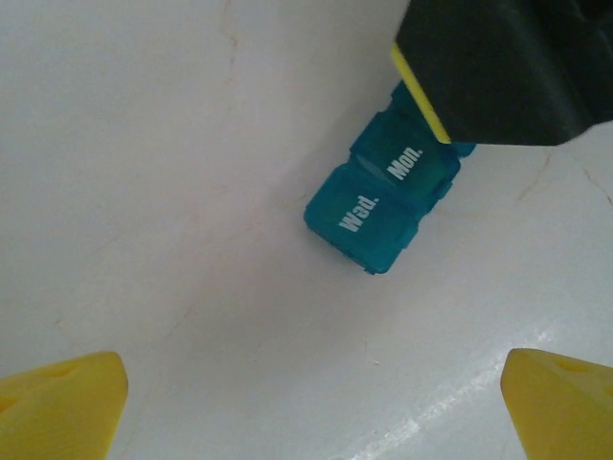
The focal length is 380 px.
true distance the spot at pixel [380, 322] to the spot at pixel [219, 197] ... 8.8 cm
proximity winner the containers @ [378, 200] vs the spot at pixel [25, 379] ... the spot at pixel [25, 379]
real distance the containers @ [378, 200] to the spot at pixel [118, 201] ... 10.9 cm
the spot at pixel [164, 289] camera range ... 15.8 cm
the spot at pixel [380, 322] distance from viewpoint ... 16.1 cm
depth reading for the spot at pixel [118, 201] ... 16.1 cm
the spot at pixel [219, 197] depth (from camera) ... 16.3 cm
